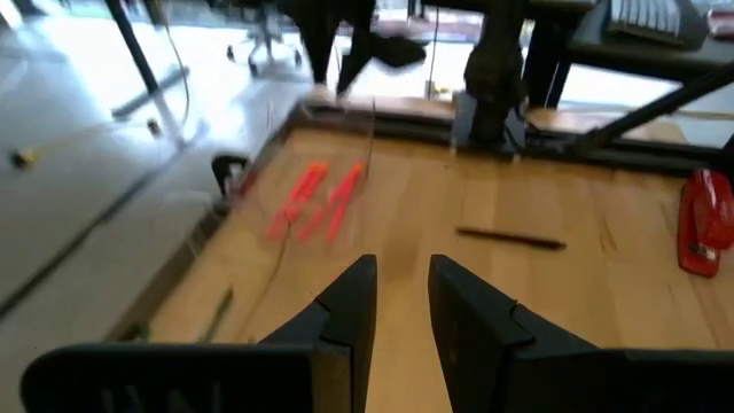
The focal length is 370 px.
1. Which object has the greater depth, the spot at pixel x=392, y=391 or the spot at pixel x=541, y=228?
The spot at pixel x=541, y=228 is farther.
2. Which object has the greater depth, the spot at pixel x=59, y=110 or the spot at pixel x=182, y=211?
The spot at pixel x=59, y=110 is farther.
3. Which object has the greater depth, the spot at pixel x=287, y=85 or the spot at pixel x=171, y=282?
The spot at pixel x=287, y=85 is farther.
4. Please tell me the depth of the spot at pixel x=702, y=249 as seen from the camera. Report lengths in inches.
I'd say 18.0 inches.
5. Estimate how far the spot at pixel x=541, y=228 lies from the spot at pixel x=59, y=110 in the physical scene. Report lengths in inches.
132.9 inches or so.
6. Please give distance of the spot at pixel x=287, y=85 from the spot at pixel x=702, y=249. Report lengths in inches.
Around 110.8 inches, point to point.
